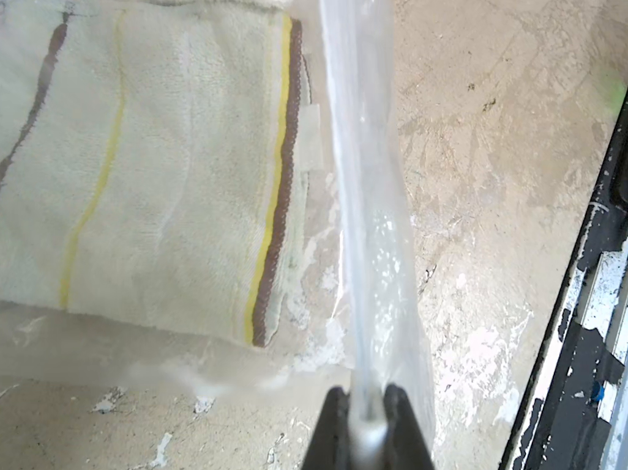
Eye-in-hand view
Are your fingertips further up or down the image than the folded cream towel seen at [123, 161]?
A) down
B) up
A

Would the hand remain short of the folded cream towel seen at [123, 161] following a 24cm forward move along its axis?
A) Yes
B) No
B

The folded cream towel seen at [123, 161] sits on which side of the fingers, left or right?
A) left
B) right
A

